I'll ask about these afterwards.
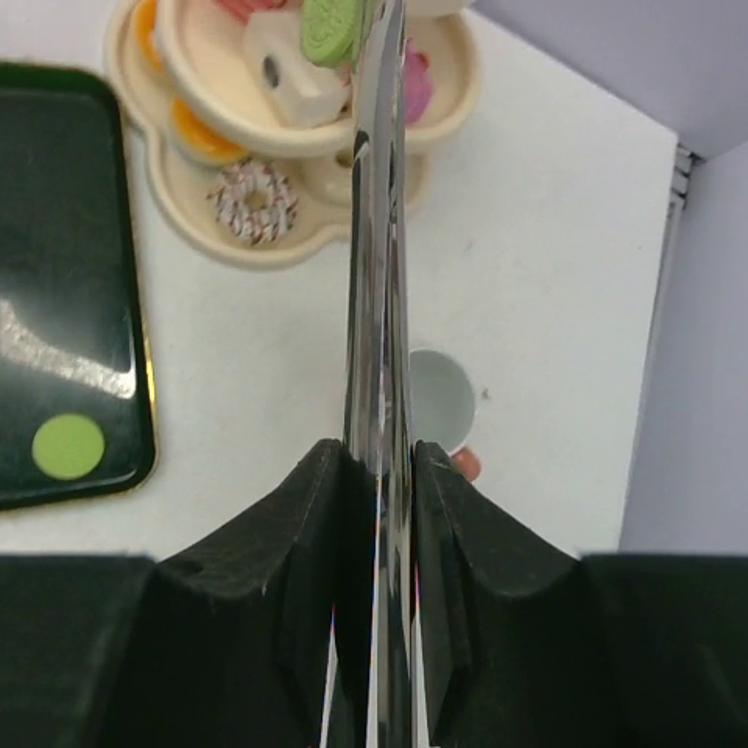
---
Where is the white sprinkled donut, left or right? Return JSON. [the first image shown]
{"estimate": "left"}
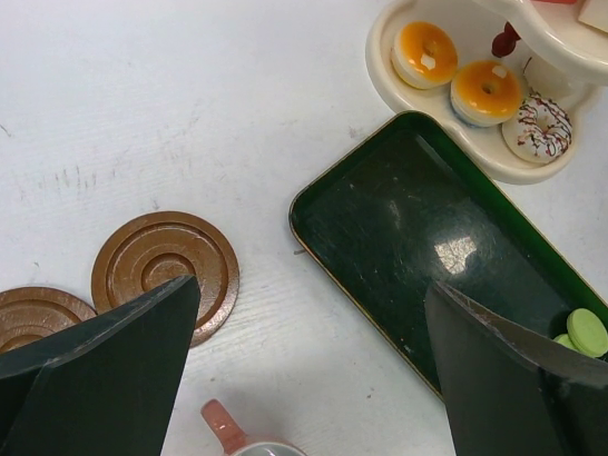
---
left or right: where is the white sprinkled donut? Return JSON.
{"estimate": "right"}
